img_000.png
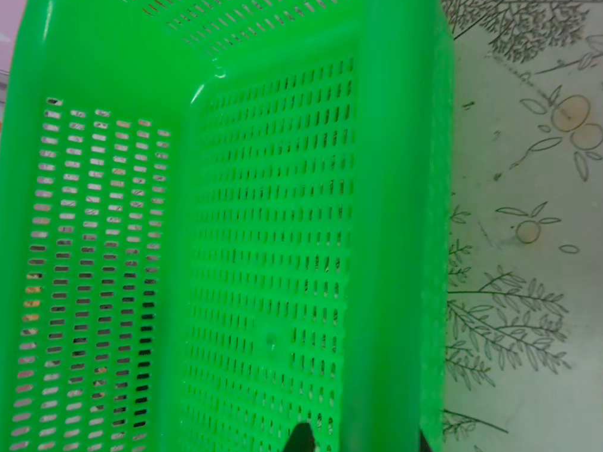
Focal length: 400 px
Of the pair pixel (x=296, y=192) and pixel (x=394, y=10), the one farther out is pixel (x=296, y=192).
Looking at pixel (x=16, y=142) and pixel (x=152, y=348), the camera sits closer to pixel (x=16, y=142).
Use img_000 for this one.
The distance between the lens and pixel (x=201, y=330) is 0.253 m.
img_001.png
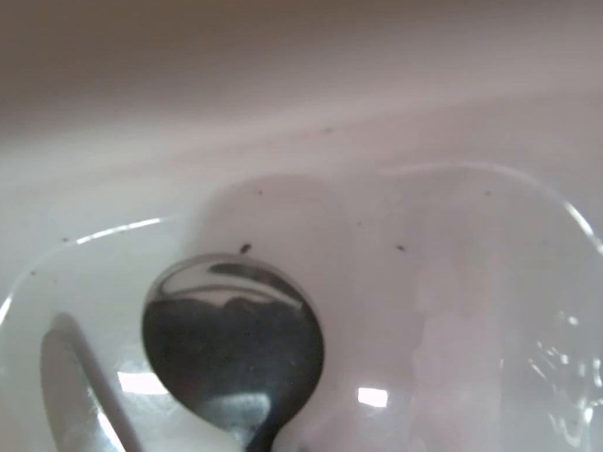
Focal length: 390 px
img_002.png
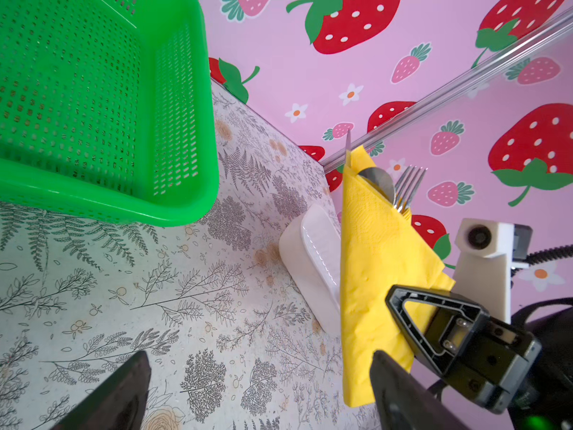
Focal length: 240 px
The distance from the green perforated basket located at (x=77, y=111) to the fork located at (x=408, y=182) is 0.336 m.
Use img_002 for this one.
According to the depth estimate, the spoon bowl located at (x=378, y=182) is 0.204 m from the camera.
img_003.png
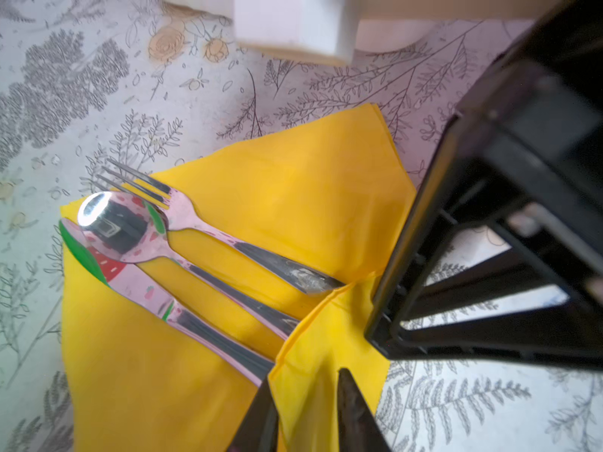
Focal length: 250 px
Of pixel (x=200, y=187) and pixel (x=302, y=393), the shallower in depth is pixel (x=302, y=393).
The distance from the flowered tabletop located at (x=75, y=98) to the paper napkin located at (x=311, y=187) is 0.182 m.
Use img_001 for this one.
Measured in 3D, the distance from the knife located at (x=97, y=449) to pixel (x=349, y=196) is 0.082 m.
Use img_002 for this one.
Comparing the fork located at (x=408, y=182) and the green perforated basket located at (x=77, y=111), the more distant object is the green perforated basket.
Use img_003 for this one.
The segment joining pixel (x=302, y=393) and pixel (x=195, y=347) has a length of 0.072 m.
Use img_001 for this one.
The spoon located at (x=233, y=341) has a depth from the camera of 0.079 m.
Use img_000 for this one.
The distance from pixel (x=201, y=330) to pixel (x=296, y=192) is 0.104 m.
